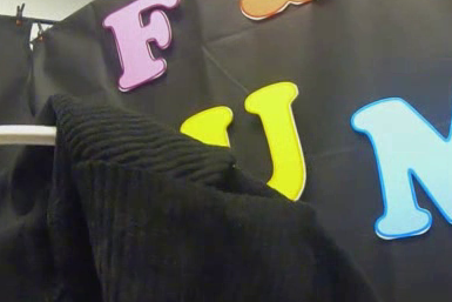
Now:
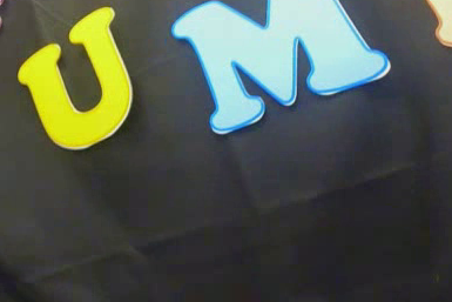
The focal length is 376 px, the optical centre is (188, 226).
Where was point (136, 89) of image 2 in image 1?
[309, 176]
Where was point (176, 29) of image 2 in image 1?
[356, 121]
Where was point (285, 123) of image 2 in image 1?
[447, 240]
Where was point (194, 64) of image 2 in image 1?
[370, 161]
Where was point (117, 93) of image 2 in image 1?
[290, 176]
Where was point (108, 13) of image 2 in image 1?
[291, 89]
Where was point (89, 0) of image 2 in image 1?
[267, 66]
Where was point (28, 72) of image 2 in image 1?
[193, 128]
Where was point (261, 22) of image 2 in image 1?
[443, 133]
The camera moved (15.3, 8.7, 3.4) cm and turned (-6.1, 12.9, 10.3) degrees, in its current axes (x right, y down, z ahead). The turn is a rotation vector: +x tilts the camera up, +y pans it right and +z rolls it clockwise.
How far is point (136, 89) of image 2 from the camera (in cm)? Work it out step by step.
Same point in image 1: (309, 176)
Lens distortion: too large to triangulate
Depth ≈ 68.2 cm
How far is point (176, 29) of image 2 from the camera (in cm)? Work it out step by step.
Same point in image 1: (356, 121)
Lens distortion: too large to triangulate
Depth ≈ 62.7 cm
